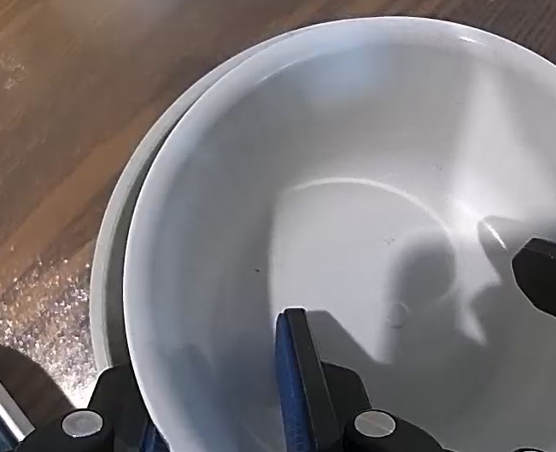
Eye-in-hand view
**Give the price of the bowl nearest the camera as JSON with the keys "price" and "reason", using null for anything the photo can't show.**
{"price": null, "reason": "The photo shows no price tag or label, so the price can't be told."}

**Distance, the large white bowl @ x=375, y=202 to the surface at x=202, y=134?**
~5.8 centimetres

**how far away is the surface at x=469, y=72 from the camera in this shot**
~11.7 centimetres

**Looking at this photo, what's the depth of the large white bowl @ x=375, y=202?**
~14.1 centimetres

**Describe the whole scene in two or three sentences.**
A white, round bowl fills much of the view, with another pale rim showing just behind its left edge. They rest on a brown, wood-grained surface that has a sparkling patch of light at the left. Black and blue gripper parts reach in from the bottom, and a dark shape juts in at the right edge.

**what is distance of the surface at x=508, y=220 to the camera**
~13.3 centimetres

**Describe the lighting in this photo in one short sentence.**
The light is uneven, with bright glare in places and distinct shadows.

